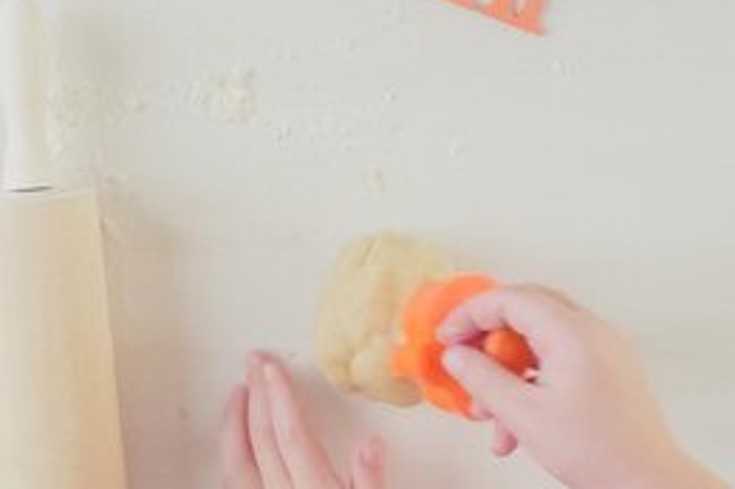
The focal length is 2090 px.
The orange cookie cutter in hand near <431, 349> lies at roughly 0.84 metres from the camera.
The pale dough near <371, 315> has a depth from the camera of 0.87 metres.
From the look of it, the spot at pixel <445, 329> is 0.84 metres from the camera.
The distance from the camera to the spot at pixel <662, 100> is 0.93 metres.
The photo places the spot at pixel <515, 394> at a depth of 0.82 metres.
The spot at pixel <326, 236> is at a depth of 0.92 metres.
